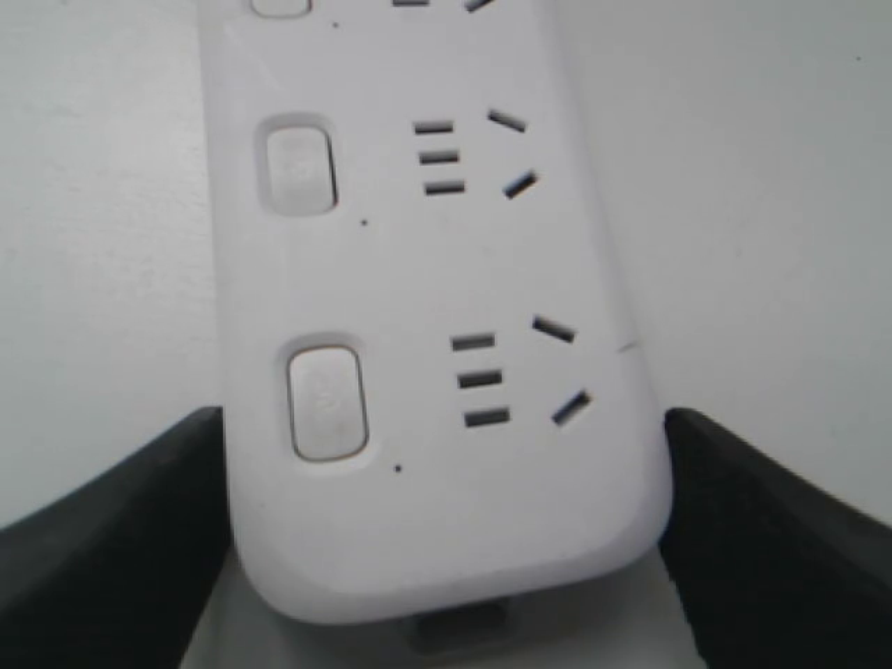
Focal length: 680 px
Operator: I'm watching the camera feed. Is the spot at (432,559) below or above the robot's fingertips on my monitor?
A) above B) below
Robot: B) below
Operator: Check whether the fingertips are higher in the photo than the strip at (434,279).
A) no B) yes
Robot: A) no
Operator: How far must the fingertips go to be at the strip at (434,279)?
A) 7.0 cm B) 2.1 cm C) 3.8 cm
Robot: C) 3.8 cm
